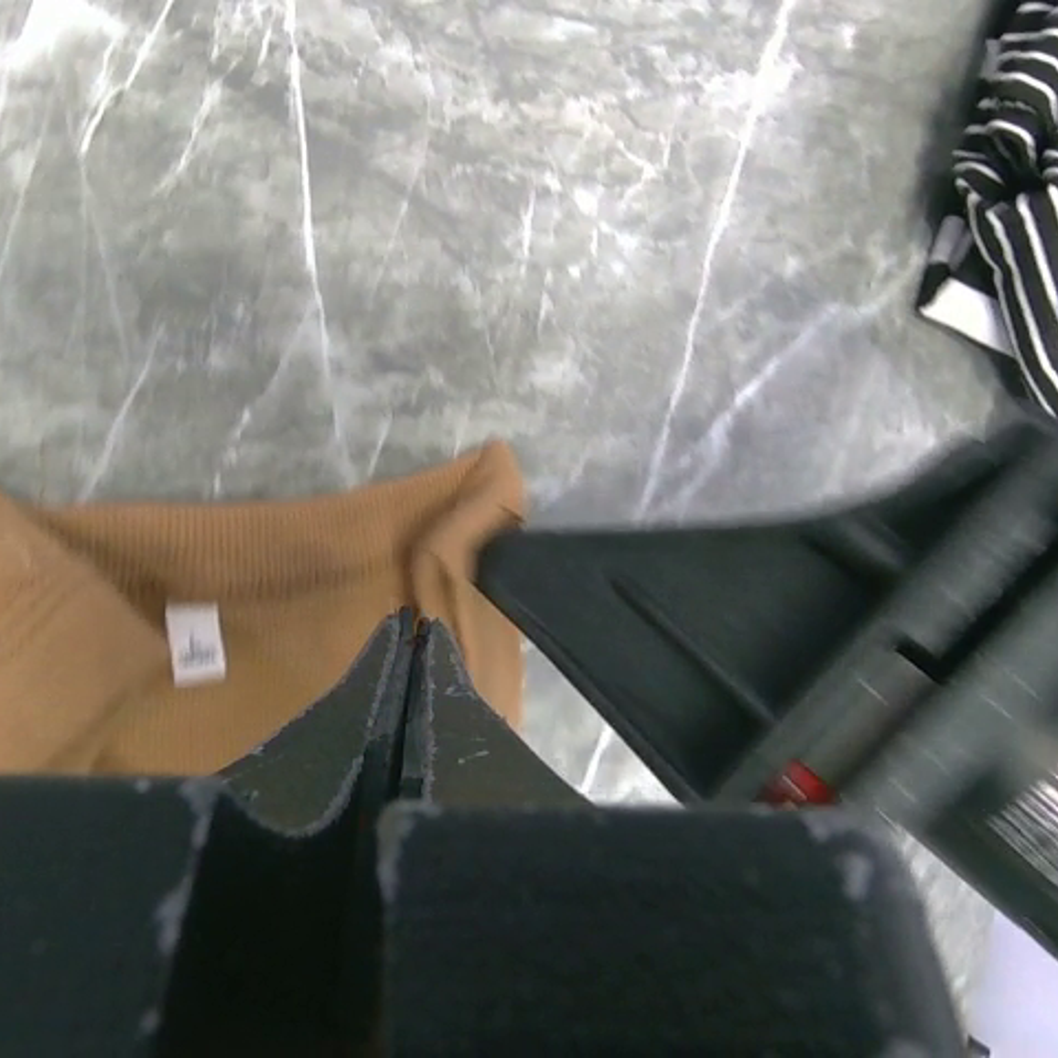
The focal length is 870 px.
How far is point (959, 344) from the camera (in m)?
0.383
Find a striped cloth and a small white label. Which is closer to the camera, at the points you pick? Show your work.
Striped cloth: at (1056, 170), depth ≈ 29.3 cm
Small white label: at (195, 622), depth ≈ 18.6 cm
Compare the depths: 18.6 < 29.3
Closer to the camera: small white label
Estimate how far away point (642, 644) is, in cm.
18.8
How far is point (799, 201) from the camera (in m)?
0.294
